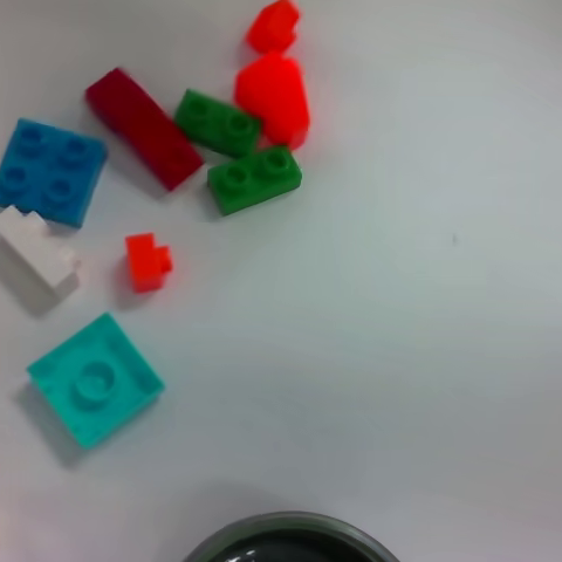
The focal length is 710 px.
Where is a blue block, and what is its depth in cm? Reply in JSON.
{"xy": [48, 172], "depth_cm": 25.2}
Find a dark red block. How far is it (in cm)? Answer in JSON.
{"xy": [116, 98], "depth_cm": 25.9}
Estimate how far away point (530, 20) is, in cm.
29.8
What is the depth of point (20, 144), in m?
0.25
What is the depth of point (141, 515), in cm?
22.9
